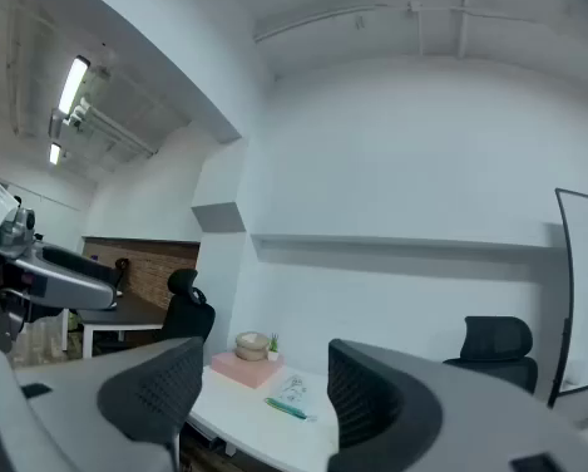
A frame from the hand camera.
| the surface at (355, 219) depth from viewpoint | 36.0 in |
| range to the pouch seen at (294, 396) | 21.5 in |
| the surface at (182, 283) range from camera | 33.5 in |
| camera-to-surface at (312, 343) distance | 37.0 in |
